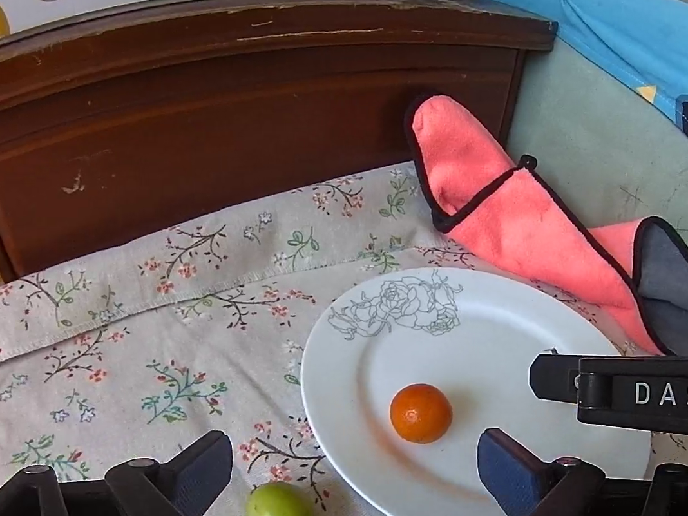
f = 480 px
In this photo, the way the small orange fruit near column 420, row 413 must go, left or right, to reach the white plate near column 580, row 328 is right.
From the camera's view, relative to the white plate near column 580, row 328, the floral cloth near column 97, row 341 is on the left.
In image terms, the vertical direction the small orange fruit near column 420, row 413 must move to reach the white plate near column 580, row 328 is up.
